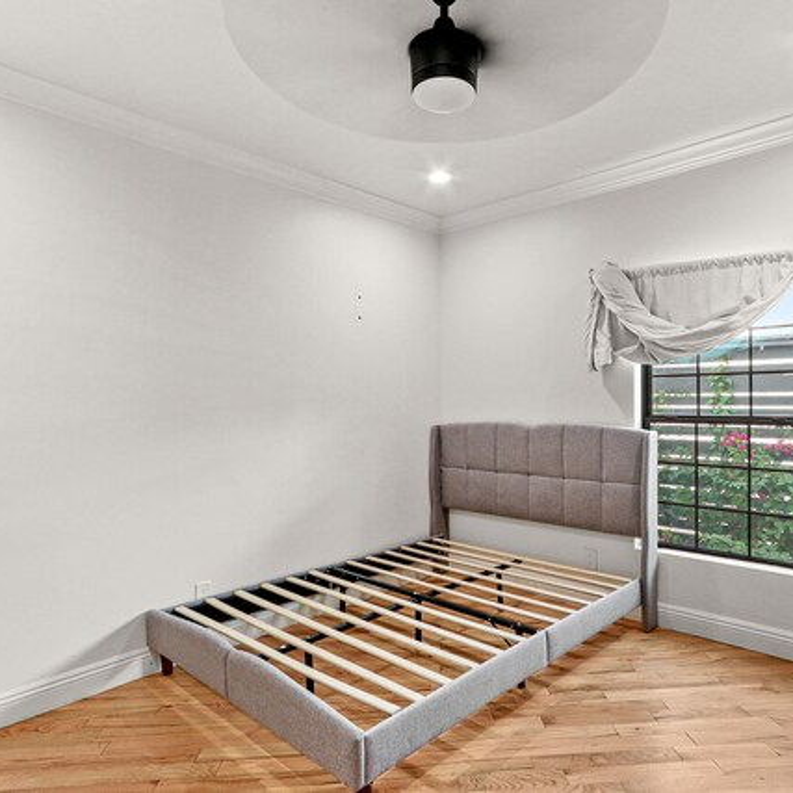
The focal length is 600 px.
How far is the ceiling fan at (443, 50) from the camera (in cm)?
157.3
